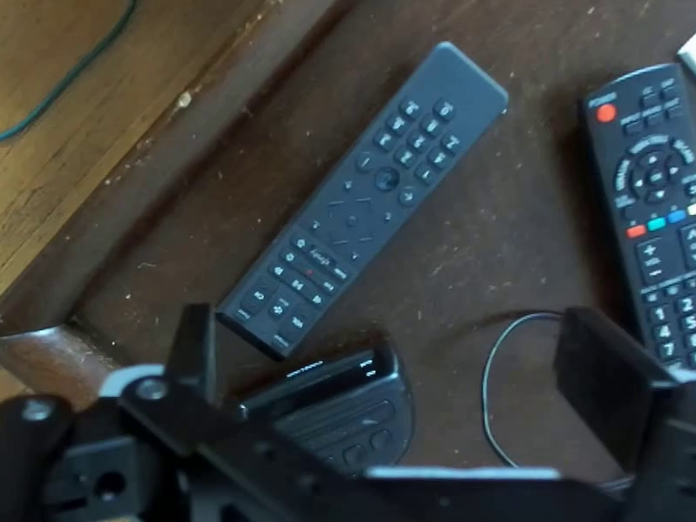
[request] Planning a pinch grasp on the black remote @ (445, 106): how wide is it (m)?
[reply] 0.044 m.
